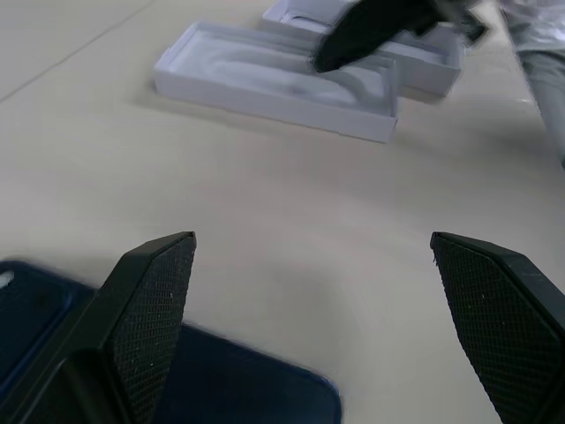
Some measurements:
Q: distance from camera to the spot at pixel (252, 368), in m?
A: It's roughly 0.127m from the lens.
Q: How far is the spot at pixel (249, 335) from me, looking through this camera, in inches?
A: Looks like 5.3in.
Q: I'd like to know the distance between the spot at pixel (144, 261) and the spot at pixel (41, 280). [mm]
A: It comes to 95mm.
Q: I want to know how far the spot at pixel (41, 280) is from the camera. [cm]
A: It's roughly 13.7cm from the lens.
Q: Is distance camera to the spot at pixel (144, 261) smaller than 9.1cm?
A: yes
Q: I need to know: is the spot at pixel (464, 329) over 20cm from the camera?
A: no
